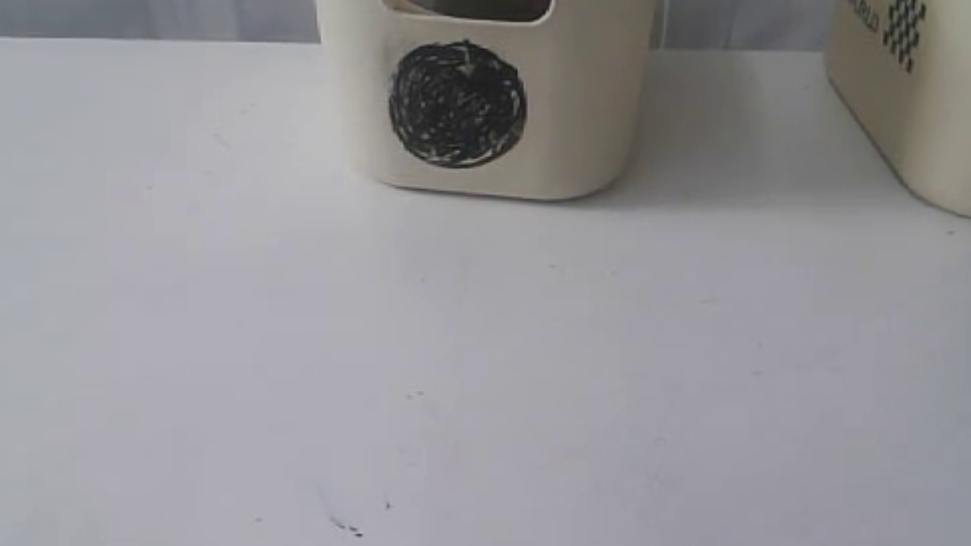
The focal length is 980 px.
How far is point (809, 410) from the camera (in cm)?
38.3
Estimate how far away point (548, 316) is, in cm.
43.0
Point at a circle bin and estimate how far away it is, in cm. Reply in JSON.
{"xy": [488, 77], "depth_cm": 45.3}
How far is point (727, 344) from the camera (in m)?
0.417
